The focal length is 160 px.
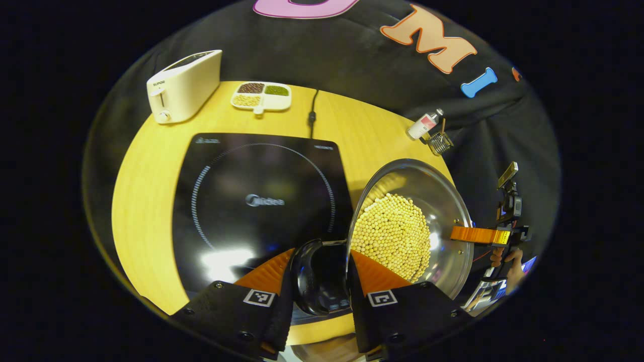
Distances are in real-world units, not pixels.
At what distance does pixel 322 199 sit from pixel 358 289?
0.162 meters

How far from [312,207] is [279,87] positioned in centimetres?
41.6

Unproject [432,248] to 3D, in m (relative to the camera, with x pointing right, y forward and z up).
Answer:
(0.201, 0.224, -0.133)

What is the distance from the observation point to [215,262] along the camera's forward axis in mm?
133

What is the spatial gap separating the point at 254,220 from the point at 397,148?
1.560 ft

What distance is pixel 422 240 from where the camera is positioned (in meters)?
0.223

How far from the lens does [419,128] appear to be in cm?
48.0

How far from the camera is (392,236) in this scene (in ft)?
0.669

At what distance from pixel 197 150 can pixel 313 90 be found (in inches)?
16.72

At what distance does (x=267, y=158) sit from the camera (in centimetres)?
22.2

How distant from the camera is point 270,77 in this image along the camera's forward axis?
0.367 meters

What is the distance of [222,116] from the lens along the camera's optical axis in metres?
0.284

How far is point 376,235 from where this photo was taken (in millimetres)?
197

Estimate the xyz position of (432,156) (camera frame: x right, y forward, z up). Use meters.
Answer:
(0.477, 0.575, 0.141)

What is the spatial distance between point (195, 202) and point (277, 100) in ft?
1.118

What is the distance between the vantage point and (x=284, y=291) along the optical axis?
7.4 cm

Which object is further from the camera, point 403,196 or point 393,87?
point 393,87

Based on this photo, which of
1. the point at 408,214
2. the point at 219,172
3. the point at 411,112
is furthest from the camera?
the point at 411,112

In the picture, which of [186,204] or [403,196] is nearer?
[186,204]

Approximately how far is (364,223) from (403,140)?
463 mm

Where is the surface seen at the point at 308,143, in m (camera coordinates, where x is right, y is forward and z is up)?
(-0.025, 0.267, 0.082)

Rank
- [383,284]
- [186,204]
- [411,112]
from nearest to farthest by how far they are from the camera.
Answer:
[383,284] < [186,204] < [411,112]

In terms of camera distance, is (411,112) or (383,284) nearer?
(383,284)
